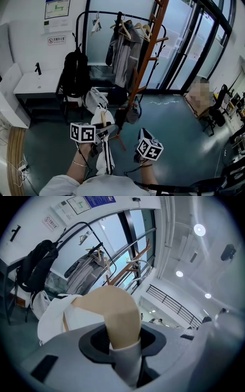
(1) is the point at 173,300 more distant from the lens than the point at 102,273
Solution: Yes.
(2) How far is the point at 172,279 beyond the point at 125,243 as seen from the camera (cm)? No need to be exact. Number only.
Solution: 288
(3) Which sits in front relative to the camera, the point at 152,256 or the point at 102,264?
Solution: point at 102,264
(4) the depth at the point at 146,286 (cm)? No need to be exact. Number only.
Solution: 450
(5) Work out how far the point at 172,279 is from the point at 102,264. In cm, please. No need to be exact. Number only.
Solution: 602
